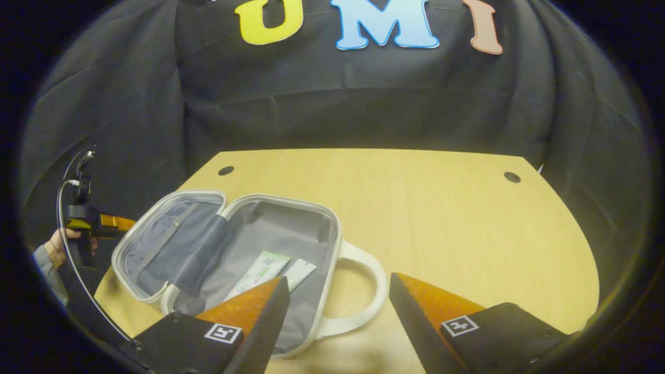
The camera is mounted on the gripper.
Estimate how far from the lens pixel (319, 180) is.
Approx. 53.6 cm

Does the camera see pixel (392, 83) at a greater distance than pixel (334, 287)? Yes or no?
Yes

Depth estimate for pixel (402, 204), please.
Approx. 43.0 cm

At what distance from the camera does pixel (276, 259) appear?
Approx. 31.8 cm

